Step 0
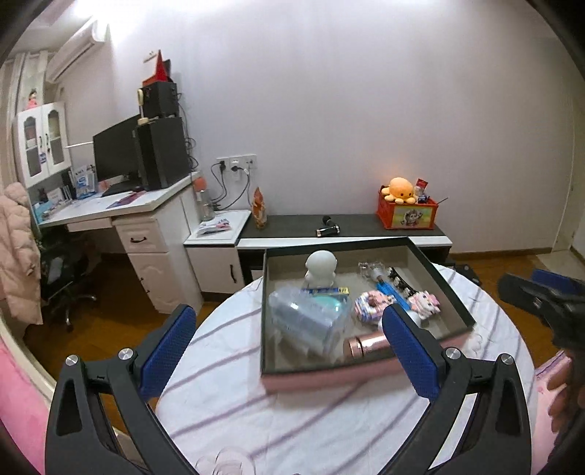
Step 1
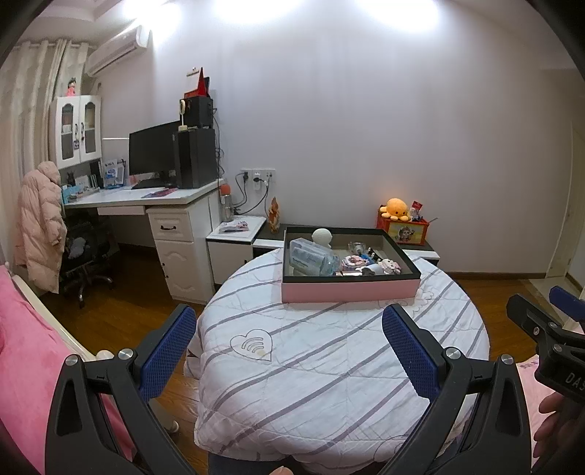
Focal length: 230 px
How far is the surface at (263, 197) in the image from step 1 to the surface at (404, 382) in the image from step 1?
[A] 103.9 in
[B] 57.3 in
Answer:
B
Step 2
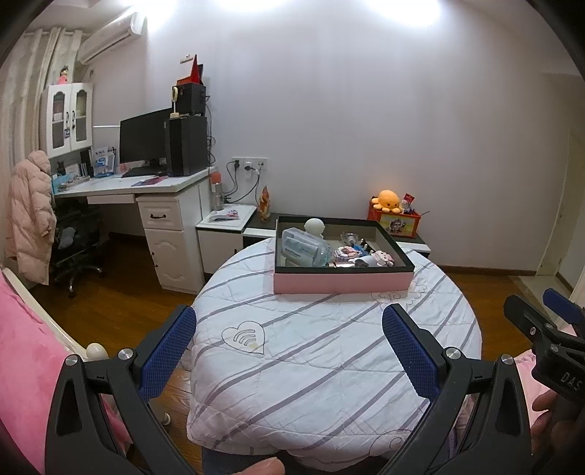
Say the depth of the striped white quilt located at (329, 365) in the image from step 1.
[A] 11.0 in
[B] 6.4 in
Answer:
A
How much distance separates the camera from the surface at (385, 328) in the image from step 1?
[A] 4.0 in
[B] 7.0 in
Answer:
A
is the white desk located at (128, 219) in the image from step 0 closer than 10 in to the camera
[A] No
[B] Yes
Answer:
A
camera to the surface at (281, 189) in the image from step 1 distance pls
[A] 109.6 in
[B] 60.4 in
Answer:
B
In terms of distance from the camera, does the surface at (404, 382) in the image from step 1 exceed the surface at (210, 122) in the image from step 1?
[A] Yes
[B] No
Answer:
B
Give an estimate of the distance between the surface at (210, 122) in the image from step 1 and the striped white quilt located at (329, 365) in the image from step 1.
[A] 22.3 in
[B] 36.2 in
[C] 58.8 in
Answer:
C
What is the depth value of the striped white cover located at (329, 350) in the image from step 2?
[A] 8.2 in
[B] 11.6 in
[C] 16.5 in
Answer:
B
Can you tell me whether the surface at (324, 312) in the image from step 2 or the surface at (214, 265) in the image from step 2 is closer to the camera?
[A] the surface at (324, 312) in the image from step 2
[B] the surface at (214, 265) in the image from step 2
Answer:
A
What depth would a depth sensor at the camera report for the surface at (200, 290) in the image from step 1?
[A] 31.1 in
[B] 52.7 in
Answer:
B
